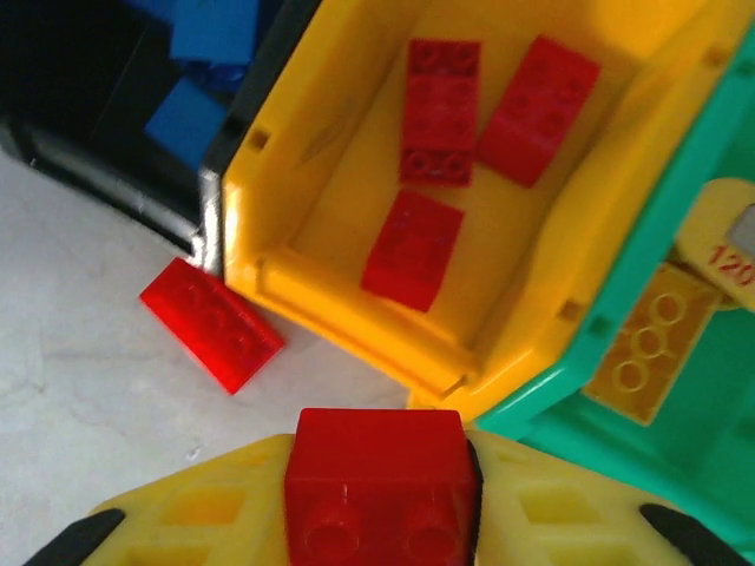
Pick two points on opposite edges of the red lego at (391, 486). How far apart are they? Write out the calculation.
Real size ≈ 3.0 cm
Edges: (284, 486), (480, 486)
Size in pixels = 480 − 284 = 196 px
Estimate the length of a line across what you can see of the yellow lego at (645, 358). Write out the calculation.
Real size ≈ 6.4 cm
Edges: (615, 410), (695, 277)
Size in pixels = √((695 − 615)² + (410 − 277)²) = 155 px
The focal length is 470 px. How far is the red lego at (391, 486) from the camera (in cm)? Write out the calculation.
Distance from the camera = focal length × real size / size in pixels = 470 × 3.0 / 196 = 7.2 cm
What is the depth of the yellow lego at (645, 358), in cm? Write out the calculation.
Distance from the camera = focal length × real size / size in pixels = 470 × 6.4 / 155 = 19.4 cm
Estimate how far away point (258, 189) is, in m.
0.154
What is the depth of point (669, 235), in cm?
14.0
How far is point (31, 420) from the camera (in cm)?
24.3
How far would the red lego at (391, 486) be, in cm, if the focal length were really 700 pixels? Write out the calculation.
Distance from the camera = focal length × real size / size in pixels = 700 × 3.0 / 196 = 10.7 cm
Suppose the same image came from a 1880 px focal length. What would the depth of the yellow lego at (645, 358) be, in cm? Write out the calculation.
Distance from the camera = focal length × real size / size in pixels = 1880 × 6.4 / 155 = 77.6 cm
